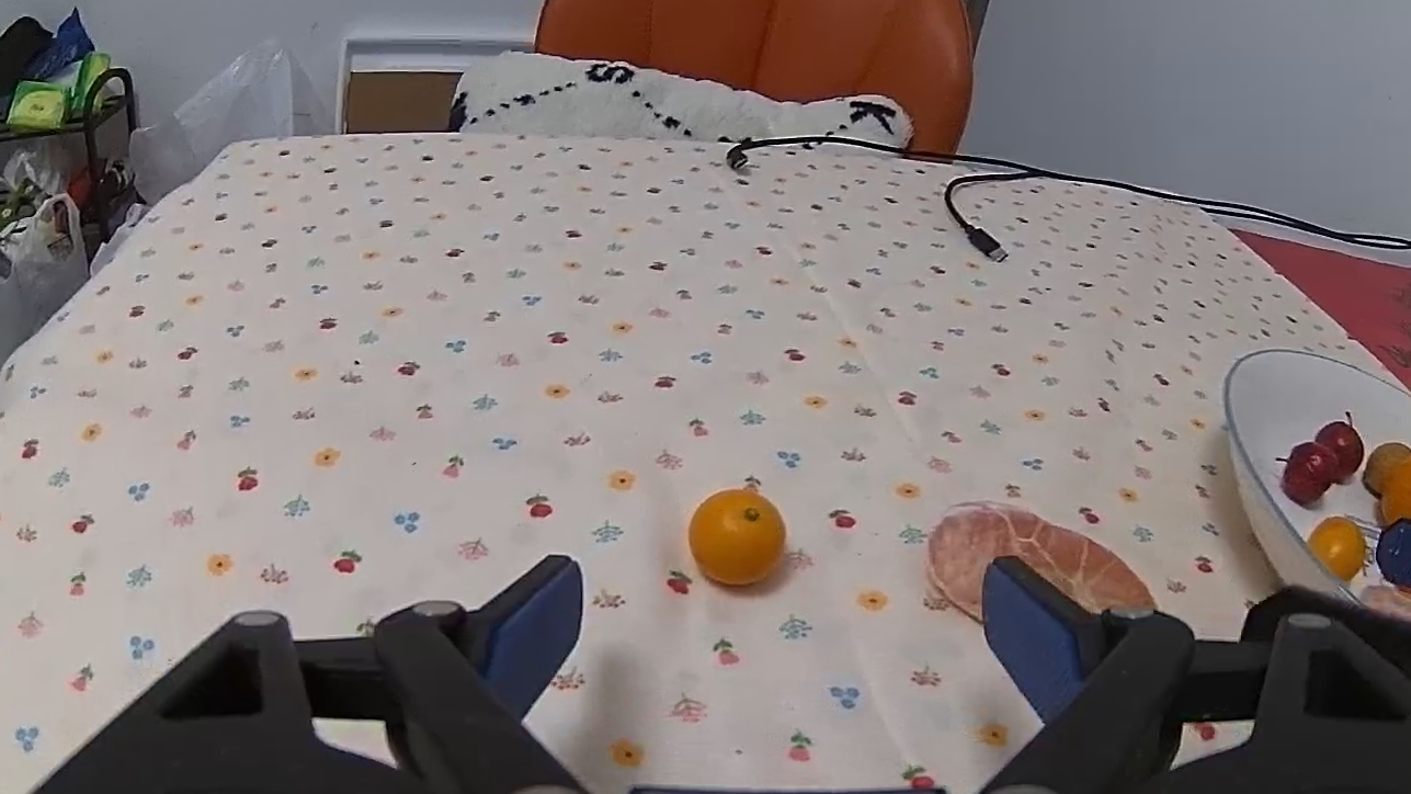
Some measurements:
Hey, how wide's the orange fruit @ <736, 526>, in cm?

Approx. 2.4 centimeters

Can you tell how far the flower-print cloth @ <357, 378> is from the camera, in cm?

Approx. 24.7 centimeters

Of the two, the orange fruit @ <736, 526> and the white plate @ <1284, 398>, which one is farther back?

The white plate

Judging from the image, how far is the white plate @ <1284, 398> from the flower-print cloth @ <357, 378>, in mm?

Approx. 367 millimeters

